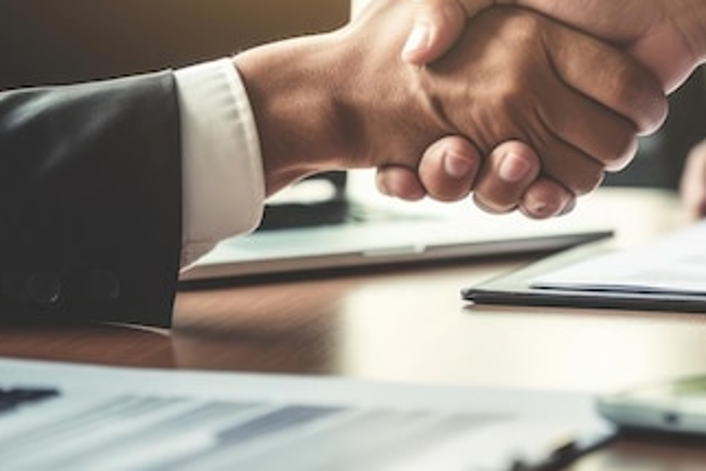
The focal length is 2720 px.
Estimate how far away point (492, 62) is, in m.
1.345
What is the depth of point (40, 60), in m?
1.402
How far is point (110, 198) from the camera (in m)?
1.168
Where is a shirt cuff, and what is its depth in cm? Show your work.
Pixel: (218, 158)
Opposite edges: (215, 60), (218, 242)
Size in pixels = √((218 - 215)² + (242 - 60)²) = 182 px
True size ≈ 8.1 cm
Depth = focal length · true size / size in pixels = 2720 · 8.1 / 182 = 121.1 cm
